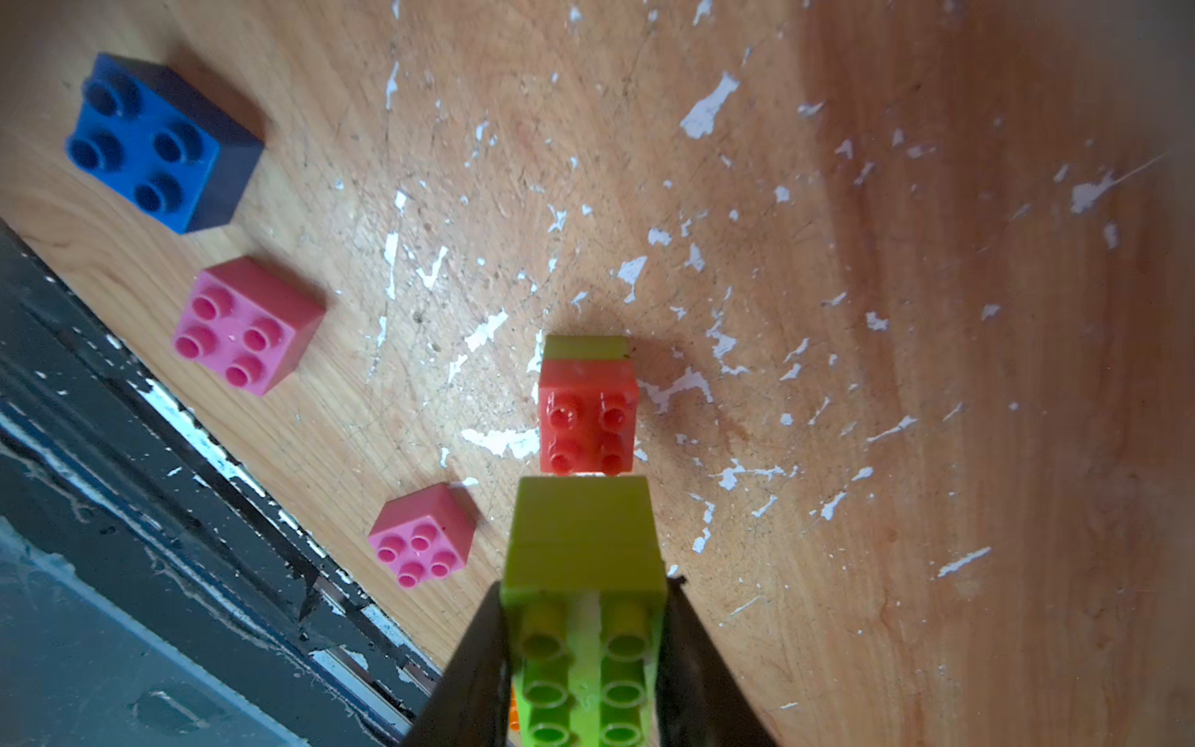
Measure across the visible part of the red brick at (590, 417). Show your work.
Real size ≈ 3.0 cm
Edge pixels: (539, 417), (635, 417)
Apparent size = 635 − 539 = 96 px
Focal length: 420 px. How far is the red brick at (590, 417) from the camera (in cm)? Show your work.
Depth = focal length × real size / apparent size = 420 × 3.0 / 96 = 13.1 cm
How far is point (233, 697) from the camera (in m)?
0.253
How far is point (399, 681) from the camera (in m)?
0.253
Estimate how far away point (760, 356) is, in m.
0.170
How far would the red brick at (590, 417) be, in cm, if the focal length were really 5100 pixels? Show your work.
Depth = focal length × real size / apparent size = 5100 × 3.0 / 96 = 159.4 cm
